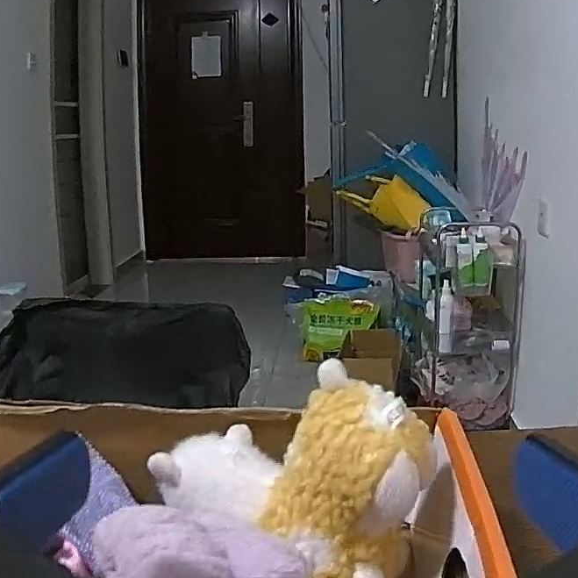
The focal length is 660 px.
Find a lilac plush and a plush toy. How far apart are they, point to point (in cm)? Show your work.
Lilac plush: pixel (168, 564), depth ≈ 16.3 cm
Plush toy: pixel (358, 465), depth ≈ 22.9 cm
Offset in the image plane ≈ 5.7 cm
Depth offset = 22.9 - 16.3 = 6.6 cm
Straight-line distance = sqrt(offset in the image plane^2 + depth offset^2) = sqrt(5.7^2 + 6.6^2) = 8.7 cm
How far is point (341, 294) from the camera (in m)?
2.678
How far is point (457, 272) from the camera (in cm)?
177.3
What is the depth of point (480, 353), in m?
1.919
